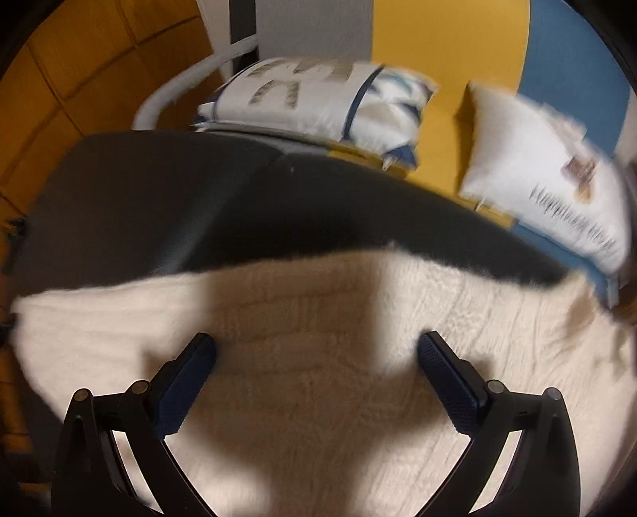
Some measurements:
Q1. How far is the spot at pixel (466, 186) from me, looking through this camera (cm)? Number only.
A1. 36.0

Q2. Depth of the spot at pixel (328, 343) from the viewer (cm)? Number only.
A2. 11.4

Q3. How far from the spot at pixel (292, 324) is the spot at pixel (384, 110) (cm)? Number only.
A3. 41.9

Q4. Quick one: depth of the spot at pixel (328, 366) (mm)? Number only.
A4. 110

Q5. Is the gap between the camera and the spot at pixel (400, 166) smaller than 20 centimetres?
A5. no

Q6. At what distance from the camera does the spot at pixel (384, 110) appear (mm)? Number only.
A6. 365

